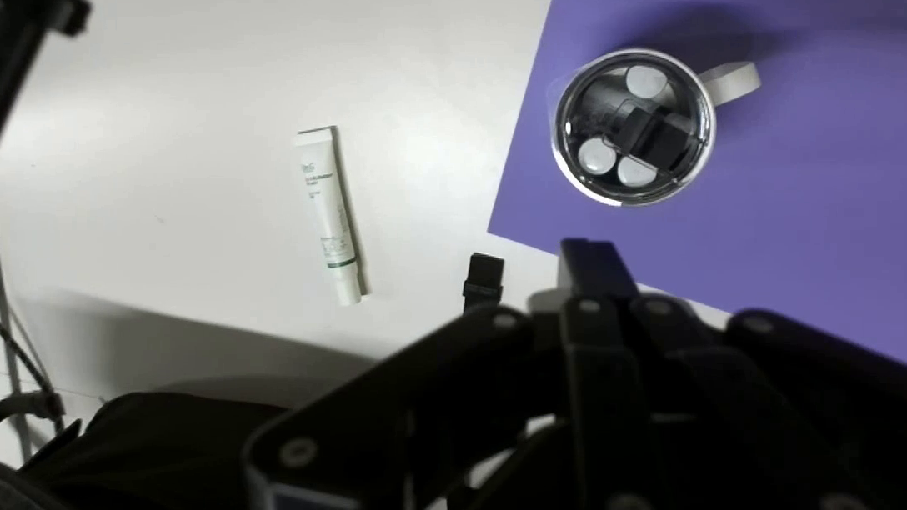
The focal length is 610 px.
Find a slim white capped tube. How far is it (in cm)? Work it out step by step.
Location: (328, 214)
Edges: (312, 131), (345, 305)
Size in the image = √((345 − 312)² + (305 − 131)²) = 177 px
Actual size ≈ 14.3 cm
Depth = focal length × actual size / size in the image = 610 × 14.3 / 177 = 49.3 cm
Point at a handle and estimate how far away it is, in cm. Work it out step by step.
Location: (731, 83)
Edges: (708, 90), (757, 71)
Size in the image = √((757 − 708)² + (90 − 71)²) = 53 px
Actual size ≈ 2.9 cm
Depth = focal length × actual size / size in the image = 610 × 2.9 / 53 = 33.4 cm
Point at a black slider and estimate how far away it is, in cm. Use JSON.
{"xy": [662, 139], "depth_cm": 33.2}
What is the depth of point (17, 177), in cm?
56.9
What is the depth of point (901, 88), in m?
0.382
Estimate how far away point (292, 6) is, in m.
0.462
